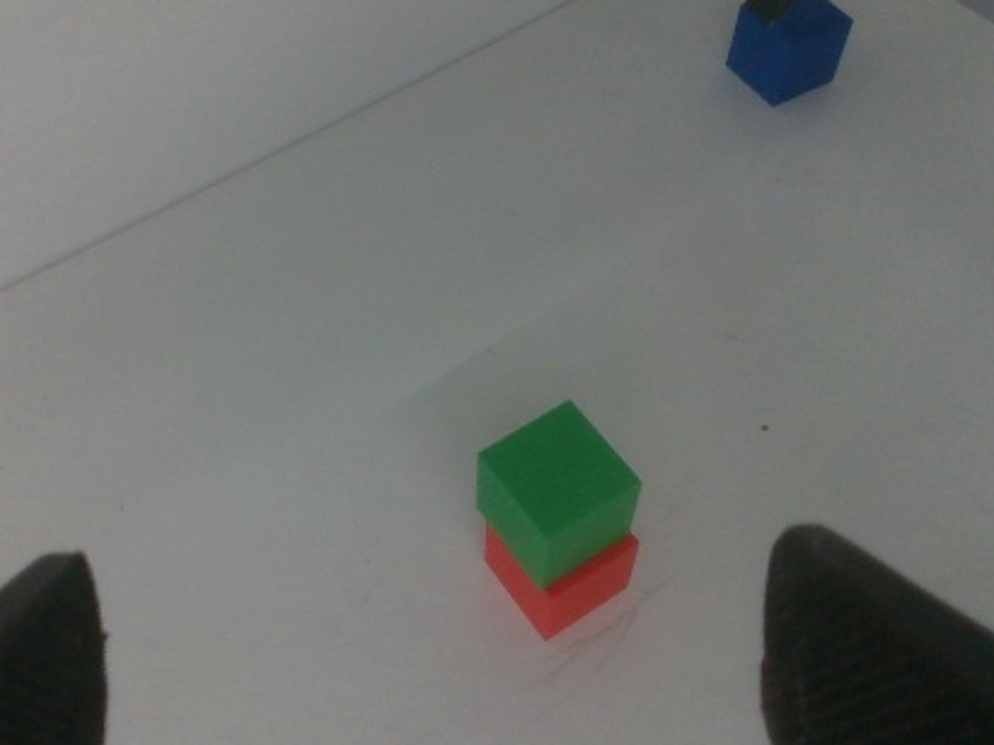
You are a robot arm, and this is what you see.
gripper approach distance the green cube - 29.4 centimetres.
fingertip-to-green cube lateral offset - 5.9 centimetres right.
